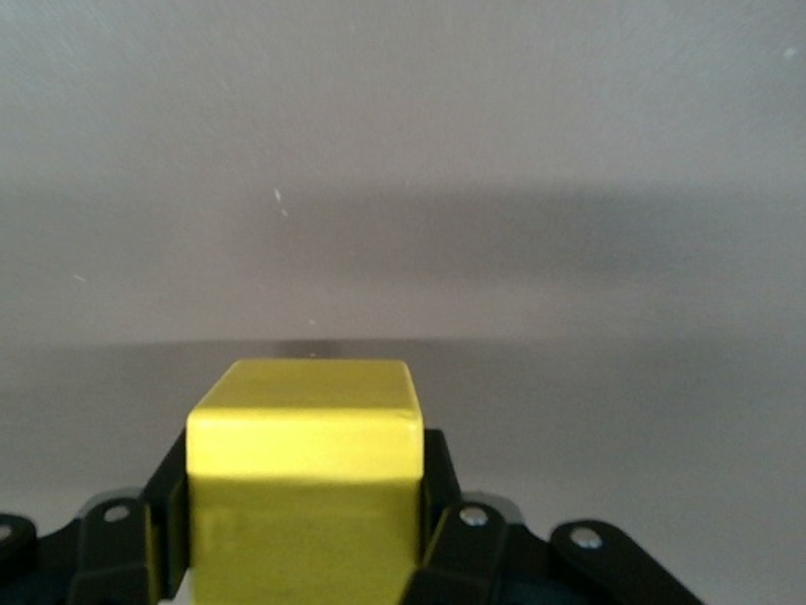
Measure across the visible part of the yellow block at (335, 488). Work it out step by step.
Physical size: about 5.0 cm
Opposite edges: (189, 488), (420, 488)
Size in pixels = 420 - 189 = 231 px
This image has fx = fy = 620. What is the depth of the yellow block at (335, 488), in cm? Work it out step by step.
Distance = focal length * physical size / size in pixels = 620 * 5.0 / 231 = 13.4 cm
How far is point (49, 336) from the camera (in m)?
0.200
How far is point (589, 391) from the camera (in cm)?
21.6
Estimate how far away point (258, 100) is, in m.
0.189
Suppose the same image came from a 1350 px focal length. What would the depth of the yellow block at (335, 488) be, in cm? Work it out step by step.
Distance = focal length * physical size / size in pixels = 1350 * 5.0 / 231 = 29.2 cm
